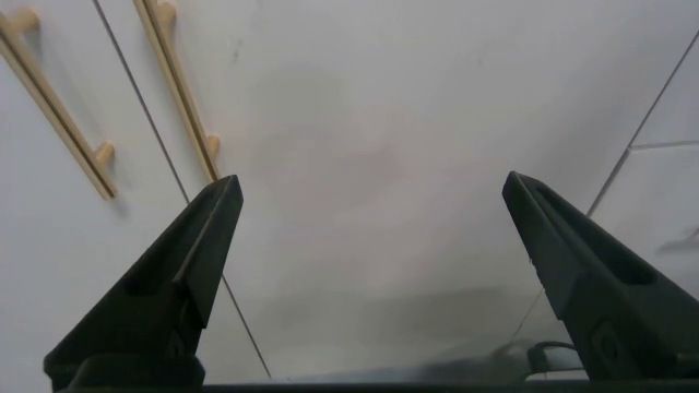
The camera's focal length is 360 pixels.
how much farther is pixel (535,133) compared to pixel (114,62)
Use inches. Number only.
3.1
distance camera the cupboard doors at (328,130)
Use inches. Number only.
10.0
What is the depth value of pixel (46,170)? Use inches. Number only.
9.7
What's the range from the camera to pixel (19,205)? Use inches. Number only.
10.5
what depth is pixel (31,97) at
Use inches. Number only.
8.0
